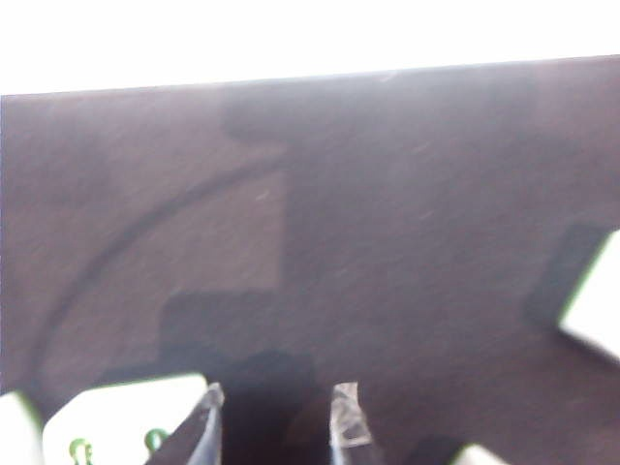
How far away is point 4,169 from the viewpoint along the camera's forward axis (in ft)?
0.379

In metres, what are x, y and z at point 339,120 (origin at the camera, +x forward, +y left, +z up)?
(0.121, -0.006, 0.031)

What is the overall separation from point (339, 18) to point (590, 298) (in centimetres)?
10.6

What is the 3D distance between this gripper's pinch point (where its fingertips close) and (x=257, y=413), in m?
0.031

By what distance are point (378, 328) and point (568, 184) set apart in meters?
0.067

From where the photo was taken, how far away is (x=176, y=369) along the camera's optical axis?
4.75 inches

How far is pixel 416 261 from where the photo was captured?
0.123m

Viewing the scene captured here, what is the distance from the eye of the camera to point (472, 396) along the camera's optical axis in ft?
0.412

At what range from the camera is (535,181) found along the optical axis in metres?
0.125

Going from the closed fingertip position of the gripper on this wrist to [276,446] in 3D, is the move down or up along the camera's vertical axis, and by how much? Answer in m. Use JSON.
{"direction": "down", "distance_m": 0.021}

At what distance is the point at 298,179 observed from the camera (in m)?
0.121

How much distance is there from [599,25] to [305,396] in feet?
0.444

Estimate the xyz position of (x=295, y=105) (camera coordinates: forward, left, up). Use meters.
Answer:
(0.120, 0.006, 0.035)

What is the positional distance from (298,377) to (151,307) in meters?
0.045

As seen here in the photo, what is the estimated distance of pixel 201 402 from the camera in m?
0.089

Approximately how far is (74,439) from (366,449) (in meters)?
0.087

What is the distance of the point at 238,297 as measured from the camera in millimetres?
121

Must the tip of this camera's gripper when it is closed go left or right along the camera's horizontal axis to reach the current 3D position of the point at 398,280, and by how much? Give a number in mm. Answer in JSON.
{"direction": "right", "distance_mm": 32}

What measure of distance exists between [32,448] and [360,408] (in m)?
0.090

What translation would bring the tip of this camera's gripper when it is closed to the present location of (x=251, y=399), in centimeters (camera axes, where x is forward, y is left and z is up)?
(2.7, 0.9, -0.8)

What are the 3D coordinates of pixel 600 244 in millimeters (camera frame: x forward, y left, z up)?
(126, -80, -3)

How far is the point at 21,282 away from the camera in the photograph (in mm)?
117
